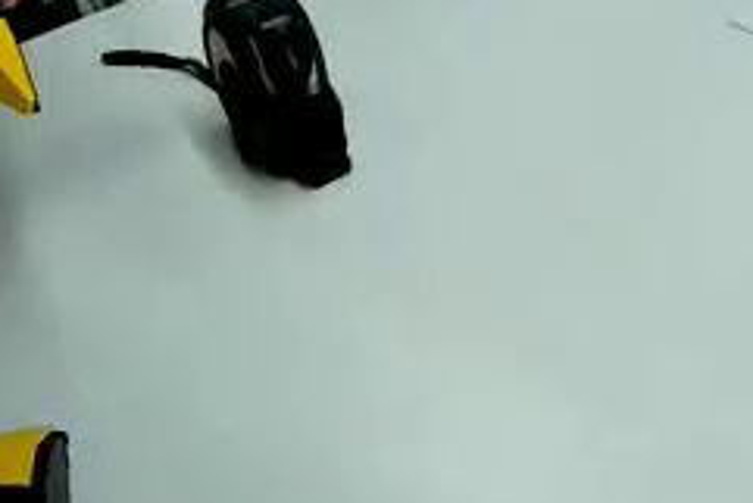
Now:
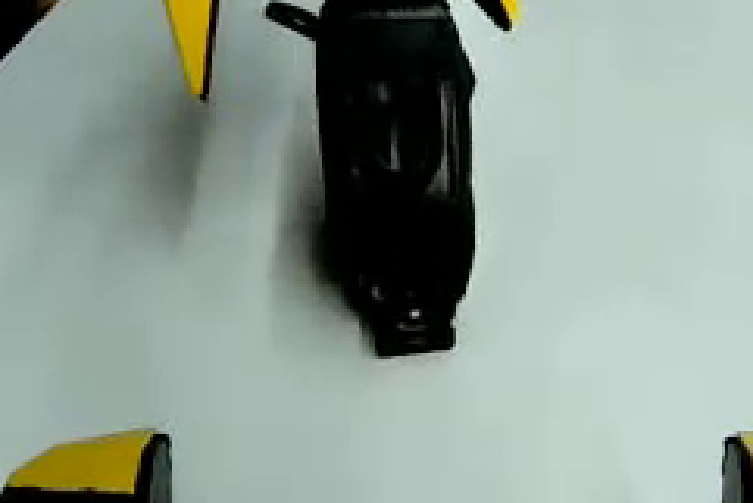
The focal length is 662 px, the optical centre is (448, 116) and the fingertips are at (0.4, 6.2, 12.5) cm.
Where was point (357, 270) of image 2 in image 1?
[281, 146]
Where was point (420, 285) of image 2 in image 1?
[321, 139]
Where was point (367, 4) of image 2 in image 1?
out of view
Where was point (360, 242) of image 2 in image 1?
[281, 125]
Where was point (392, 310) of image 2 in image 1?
[310, 159]
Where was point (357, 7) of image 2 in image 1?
[225, 2]
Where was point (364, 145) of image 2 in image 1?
[254, 79]
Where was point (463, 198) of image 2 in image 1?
[329, 80]
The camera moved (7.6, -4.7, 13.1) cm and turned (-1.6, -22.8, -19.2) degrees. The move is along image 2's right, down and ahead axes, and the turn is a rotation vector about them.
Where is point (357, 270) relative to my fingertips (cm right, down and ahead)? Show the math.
In image 1: (281, 146)
Lens distortion: small
Without the rotation = (281, 146) rotated by (1.6, 22.8, 19.2) degrees = (546, 115)
Disparity in x = 546 - 357 = 189 px
Pixels from centre = 546 - 448 = 98 px
Depth = (focal length · move right - pixels from centre · move ahead) / disparity = (662 · 7.6 - 98 · 13.1) / 189 = (5031.2 - 1283.8) / 189 = 3747.4 / 189 = 19.8 cm
Right of the camera = (x - centre x) · depth / focal length = (357 - 448) · 19.8 / 662 = -2.7 cm
Down from the camera = (y - centre y) · depth / focal length = (270 - 116) · 19.8 / 662 = 4.6 cm
From the fingertips = (right, down, depth) - fingertips = (-2.7, 4.6, 19.8) - (0.4, 6.2, 12.5) = (-3.1, -1.6, 7.3) cm
If I closed now, would that point be between the fingertips? no
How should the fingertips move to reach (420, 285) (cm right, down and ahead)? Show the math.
In image 1: (321, 139)
Lens distortion: small
Without the rotation = (321, 139) rotated by (1.6, 22.8, 19.2) degrees = (586, 122)
Disparity in x = 586 - 420 = 166 px
Pixels from centre = 586 - 448 = 138 px
Depth = (focal length · move right - pixels from centre · move ahead) / disparity = (662 · 7.6 - 138 · 13.1) / 166 = (5031.2 - 1807.8) / 166 = 3223.4 / 166 = 19.4 cm
Right of the camera ≈ -0.9 cm
Down from the camera ≈ 5.1 cm
From the fingertips = (right, down, depth) - fingertips = (-0.9, 5.1, 19.4) - (0.4, 6.2, 12.5) = (-1.3, -1.1, 6.9) cm
If I closed now, would that point be between the fingertips? no
